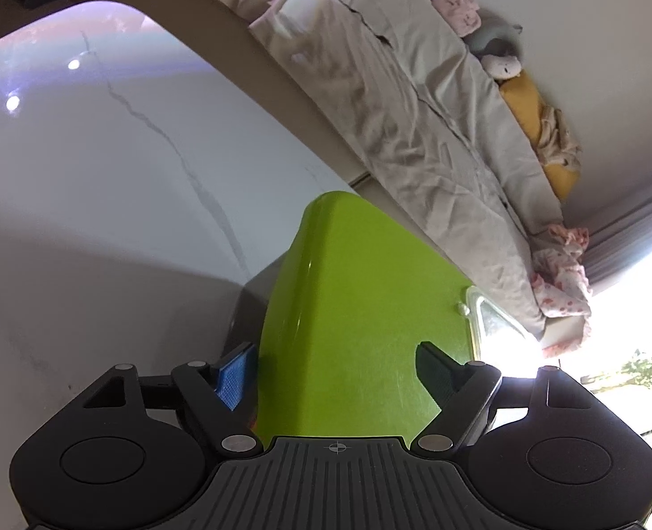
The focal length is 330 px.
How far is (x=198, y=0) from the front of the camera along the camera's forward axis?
0.613m

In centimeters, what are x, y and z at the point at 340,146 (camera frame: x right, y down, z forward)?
(3.9, -33.1, 89.5)

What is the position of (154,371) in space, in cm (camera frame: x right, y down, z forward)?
(-13.5, 8.3, 22.8)

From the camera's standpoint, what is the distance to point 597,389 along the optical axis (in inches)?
81.10

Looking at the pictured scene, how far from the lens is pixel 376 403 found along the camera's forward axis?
4.99 inches

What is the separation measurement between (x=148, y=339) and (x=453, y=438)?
0.242 m

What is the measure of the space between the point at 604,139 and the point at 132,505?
2160 millimetres

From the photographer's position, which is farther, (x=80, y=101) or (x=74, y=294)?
(x=80, y=101)

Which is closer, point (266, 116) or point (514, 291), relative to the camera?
point (266, 116)

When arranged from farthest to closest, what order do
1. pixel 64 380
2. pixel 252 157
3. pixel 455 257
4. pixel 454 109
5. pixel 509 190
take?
pixel 509 190, pixel 454 109, pixel 455 257, pixel 252 157, pixel 64 380

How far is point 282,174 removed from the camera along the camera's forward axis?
0.429 m

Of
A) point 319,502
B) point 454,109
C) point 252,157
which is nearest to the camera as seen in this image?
point 319,502

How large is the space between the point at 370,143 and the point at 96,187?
0.752 m

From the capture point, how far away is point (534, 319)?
1.233 meters

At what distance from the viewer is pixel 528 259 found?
1.349 meters

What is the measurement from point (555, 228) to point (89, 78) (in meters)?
1.893

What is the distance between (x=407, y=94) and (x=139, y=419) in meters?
1.108

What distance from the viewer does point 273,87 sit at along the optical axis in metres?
0.784

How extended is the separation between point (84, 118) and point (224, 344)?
0.881 ft

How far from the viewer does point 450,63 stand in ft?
3.729

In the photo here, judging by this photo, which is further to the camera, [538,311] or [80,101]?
[538,311]

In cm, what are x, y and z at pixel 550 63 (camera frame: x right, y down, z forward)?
(109.1, -99.5, 113.4)

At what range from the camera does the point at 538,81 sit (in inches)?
48.12
